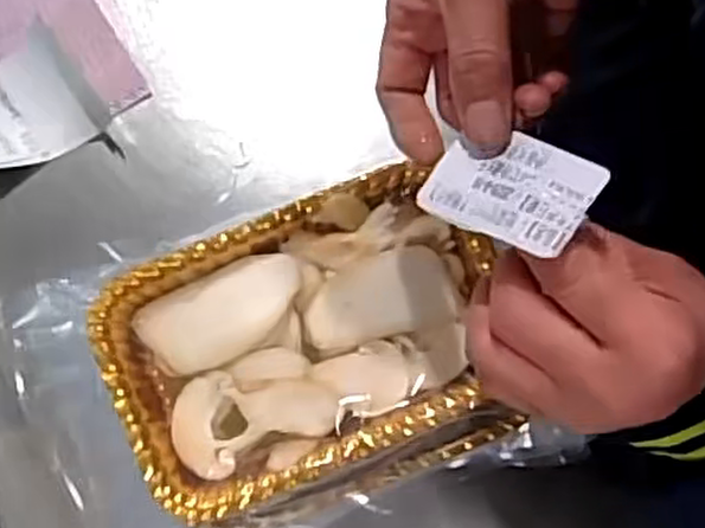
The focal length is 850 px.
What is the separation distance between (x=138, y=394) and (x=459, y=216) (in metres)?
0.195

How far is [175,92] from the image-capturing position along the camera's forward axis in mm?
627

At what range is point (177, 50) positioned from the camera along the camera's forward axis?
63.7 centimetres

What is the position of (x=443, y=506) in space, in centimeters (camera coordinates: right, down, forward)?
(6.2, 16.3, 57.3)

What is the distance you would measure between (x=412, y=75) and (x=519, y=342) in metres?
0.117

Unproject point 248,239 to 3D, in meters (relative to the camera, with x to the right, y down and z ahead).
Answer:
(-0.050, -0.012, 0.409)

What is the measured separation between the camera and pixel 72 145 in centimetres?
61.6

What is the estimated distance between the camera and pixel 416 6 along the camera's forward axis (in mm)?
322

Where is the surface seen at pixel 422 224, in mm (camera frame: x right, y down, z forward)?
(35, -20, 418)

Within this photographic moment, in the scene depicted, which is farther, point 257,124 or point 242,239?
point 257,124

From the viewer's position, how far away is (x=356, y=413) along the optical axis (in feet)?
1.338

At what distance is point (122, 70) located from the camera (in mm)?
627

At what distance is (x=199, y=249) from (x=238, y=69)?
263 mm

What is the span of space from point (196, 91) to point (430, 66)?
1.072 feet

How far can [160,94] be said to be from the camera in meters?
0.625

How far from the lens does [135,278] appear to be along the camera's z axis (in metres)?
0.404

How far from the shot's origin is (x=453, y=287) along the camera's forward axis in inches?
16.28

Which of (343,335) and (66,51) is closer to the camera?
(343,335)

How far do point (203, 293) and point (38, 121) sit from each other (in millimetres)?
282

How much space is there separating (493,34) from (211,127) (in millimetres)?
365

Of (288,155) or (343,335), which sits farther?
(288,155)
